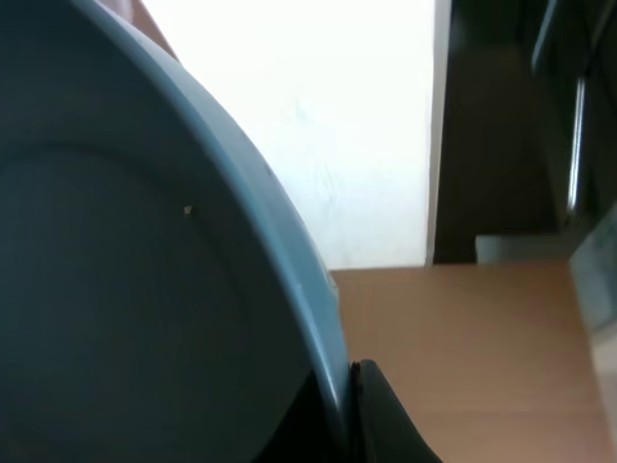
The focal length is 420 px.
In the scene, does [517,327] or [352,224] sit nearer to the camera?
[352,224]

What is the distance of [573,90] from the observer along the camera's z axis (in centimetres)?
144.9

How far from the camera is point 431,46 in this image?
567 mm

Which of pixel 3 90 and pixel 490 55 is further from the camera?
pixel 490 55

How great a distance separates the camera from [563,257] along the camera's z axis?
4.016 ft

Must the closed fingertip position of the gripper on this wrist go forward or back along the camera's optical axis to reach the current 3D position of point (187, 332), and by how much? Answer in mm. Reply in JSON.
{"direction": "forward", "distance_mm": 36}

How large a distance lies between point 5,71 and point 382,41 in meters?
0.525

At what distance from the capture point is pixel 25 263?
144 millimetres

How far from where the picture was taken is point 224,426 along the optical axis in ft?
0.431

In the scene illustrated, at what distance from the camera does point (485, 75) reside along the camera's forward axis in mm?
1484

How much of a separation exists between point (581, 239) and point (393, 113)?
0.911 metres

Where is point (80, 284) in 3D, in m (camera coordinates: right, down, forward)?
(-0.074, 0.017, 0.141)

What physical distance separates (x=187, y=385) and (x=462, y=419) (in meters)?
1.155

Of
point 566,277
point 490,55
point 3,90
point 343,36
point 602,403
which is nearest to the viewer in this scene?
point 3,90

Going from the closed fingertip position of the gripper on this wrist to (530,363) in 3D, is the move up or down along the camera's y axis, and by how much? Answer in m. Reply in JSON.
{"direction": "down", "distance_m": 0.335}

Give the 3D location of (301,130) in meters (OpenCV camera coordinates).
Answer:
(-0.011, -0.175, 0.730)

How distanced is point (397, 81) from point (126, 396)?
59.0cm

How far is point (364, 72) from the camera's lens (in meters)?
0.609

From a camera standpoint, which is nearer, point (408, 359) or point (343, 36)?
point (343, 36)

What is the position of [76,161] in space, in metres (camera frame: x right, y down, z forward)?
(-0.068, -0.021, 0.127)

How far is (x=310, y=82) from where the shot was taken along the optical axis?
63.0 cm

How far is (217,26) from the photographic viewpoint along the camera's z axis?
21.55 inches

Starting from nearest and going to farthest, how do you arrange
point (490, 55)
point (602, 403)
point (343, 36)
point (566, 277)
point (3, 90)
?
1. point (3, 90)
2. point (343, 36)
3. point (602, 403)
4. point (566, 277)
5. point (490, 55)

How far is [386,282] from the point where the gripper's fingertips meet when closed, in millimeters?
1240

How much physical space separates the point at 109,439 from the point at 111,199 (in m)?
0.085

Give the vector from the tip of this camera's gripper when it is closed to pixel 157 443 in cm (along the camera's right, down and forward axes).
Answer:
(-5.7, 3.7, 4.8)

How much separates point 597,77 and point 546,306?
89.7cm
